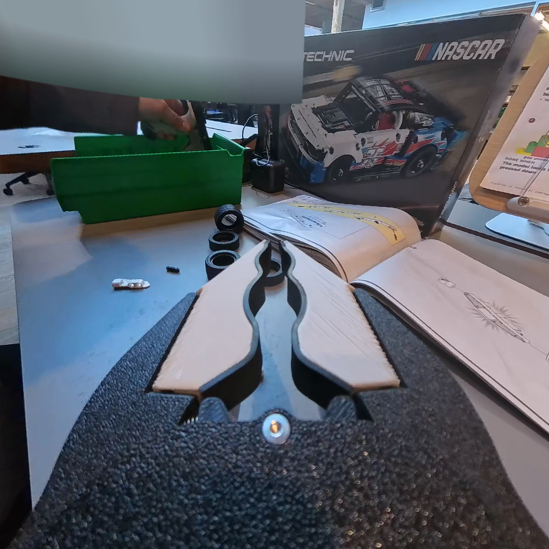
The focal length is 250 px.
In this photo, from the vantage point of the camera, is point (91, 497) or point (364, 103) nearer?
point (91, 497)

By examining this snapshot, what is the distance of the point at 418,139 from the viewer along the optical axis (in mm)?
357

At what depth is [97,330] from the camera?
0.784ft

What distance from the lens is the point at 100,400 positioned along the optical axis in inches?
2.43

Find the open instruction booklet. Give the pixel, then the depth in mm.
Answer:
(335, 229), 335 mm

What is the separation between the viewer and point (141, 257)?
34.0cm

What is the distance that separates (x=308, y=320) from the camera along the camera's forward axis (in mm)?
83

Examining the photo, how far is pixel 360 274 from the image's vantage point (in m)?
0.299

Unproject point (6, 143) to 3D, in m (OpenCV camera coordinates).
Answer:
(-0.552, -0.272, 0.523)

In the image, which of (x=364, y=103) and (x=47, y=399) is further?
(x=364, y=103)

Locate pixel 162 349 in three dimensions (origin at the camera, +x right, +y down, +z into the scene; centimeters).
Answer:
(-3.2, 2.2, 7.4)

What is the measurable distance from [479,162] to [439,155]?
92 millimetres

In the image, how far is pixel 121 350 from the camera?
222mm

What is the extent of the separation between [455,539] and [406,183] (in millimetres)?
441

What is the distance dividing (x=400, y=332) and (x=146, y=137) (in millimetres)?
578

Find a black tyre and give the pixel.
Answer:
[274,274]

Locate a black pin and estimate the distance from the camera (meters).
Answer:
(173,269), 0.313 meters

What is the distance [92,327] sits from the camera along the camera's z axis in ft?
0.793

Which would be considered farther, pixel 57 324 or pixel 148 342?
pixel 57 324

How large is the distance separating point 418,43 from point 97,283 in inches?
19.69
